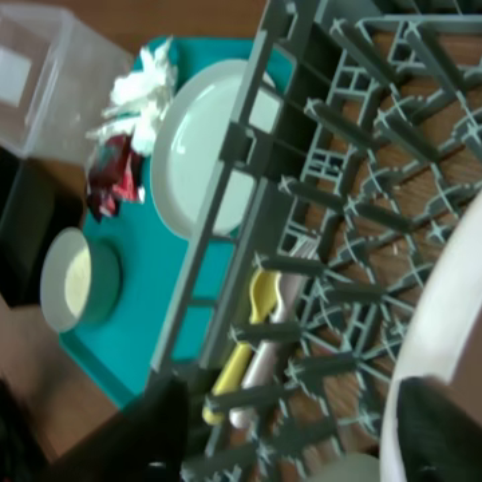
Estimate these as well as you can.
**How much reach is still needed along the approach axis to get level with the white plate near [192, 134]? A rough figure will do. Tell me briefly.**
Around 0.41 m to go.

**distance left right from fingers to the white plate near [192, 134]? A rough figure will do. Tell me briefly.**
Something like 0.11 m left.

